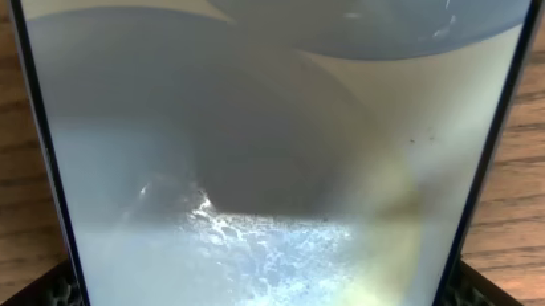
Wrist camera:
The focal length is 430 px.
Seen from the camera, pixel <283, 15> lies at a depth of 6 cm.
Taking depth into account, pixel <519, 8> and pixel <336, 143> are 3 cm apart.
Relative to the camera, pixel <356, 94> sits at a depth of 7 cm.
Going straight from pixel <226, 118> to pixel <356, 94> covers 2 cm.
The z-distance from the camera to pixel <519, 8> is 6 cm.
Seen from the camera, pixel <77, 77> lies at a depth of 6 cm.
